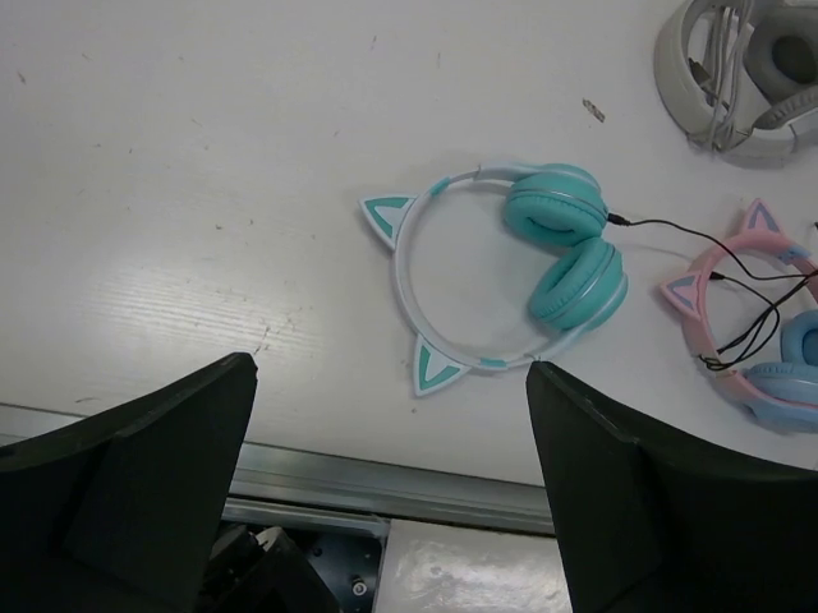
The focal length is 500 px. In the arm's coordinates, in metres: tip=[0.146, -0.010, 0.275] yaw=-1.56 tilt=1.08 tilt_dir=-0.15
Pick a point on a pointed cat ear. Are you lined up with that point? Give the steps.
Pointed cat ear: pixel (385, 211)
Where the gripper would land if lowered straight down: (308, 387)
Error right in the picture ~ 0.056 m
Error up in the picture ~ 0.147 m
Picture right, in the arm's axes = (cos(yaw), sin(yaw)) = (cos(-1.56), sin(-1.56)) = (0.011, -1.000)
Picture up, in the arm's axes = (-sin(yaw), cos(yaw)) = (1.000, 0.011)
Move = error right * picture right + error up * picture up = 0.056 * (0.011, -1.000) + 0.147 * (1.000, 0.011) = (0.148, -0.054) m
New position = tip + move = (0.146, -0.010) + (0.148, -0.054) = (0.294, -0.064) m
Length of the move = sqrt(0.148**2 + (-0.054)**2) = 0.158 m
Lined up (within 0.02 m)? 0.158 >= 0.02, so no
